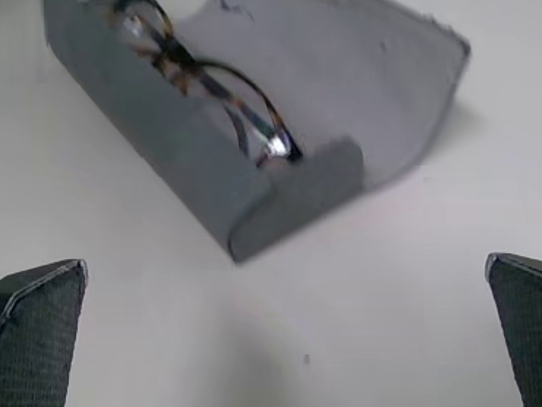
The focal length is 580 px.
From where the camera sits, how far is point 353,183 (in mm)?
222

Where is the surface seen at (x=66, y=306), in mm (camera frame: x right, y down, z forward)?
(-32, 16, 89)

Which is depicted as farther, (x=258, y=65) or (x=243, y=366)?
(x=258, y=65)

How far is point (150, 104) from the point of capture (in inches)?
9.02

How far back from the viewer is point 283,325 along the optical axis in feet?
0.61

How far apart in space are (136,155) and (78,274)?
157mm

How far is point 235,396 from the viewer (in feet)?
0.56

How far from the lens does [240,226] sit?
0.20 meters

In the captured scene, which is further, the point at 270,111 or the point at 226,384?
the point at 270,111

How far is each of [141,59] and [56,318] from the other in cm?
17.1

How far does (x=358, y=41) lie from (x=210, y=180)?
0.379 ft

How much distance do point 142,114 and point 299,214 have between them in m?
0.08

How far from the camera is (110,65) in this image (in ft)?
0.81

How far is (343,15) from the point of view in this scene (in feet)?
0.93

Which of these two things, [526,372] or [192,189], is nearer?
[526,372]

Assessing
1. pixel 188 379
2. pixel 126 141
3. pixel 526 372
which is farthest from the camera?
pixel 126 141

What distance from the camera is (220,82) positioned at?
0.27 m

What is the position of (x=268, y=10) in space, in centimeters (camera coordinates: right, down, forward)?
(-0.2, -10.0, 31.0)

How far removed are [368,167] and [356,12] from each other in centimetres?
8.2

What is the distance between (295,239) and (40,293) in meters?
0.14

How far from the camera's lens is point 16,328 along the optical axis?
6.8 cm

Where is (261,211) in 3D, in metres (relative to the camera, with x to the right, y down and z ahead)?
(-0.003, 0.003, 0.196)

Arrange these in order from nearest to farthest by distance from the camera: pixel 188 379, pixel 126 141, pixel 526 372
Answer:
1. pixel 526 372
2. pixel 188 379
3. pixel 126 141
